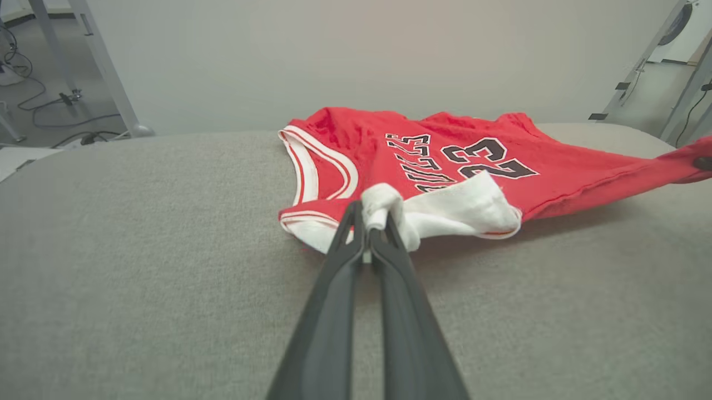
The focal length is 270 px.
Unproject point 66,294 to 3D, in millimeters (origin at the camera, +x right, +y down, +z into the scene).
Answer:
(-211, 77, 185)

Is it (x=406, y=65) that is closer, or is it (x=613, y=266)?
(x=613, y=266)

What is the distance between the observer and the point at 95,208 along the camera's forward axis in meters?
0.25

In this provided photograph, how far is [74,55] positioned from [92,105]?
2.369 feet

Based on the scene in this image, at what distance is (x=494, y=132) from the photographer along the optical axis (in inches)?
15.37

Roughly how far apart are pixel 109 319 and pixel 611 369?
0.35 m

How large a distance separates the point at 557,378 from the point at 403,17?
56.7 centimetres

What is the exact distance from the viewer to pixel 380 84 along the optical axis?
59.2cm

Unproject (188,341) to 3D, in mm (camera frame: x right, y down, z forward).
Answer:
(-108, 99, 171)

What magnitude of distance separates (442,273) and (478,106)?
57.5 cm

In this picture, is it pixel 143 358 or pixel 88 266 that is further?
pixel 88 266

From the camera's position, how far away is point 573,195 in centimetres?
26.2

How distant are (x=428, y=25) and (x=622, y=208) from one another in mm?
443

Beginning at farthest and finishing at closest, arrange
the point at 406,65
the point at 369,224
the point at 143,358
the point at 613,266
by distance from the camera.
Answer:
the point at 406,65
the point at 613,266
the point at 143,358
the point at 369,224

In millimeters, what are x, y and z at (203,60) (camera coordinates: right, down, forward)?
(-289, -246, 508)

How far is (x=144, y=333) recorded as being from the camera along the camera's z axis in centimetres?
17.2

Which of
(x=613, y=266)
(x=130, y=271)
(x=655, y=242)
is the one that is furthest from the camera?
(x=655, y=242)

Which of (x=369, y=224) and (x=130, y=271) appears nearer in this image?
(x=369, y=224)

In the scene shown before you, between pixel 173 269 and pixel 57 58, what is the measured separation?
5.179 feet

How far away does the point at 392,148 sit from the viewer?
33.8 cm

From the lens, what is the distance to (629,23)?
578 mm

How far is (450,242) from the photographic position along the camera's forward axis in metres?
0.25

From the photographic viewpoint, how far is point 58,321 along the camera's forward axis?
17.1 centimetres
